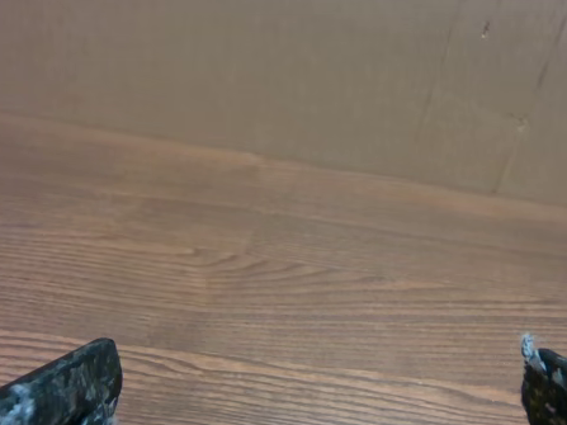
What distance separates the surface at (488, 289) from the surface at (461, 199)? 8.2 in
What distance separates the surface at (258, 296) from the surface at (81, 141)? 14.7 in
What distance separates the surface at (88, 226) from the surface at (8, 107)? 13.3 in
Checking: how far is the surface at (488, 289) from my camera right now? 15.8 in
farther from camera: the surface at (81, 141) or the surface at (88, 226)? The surface at (81, 141)
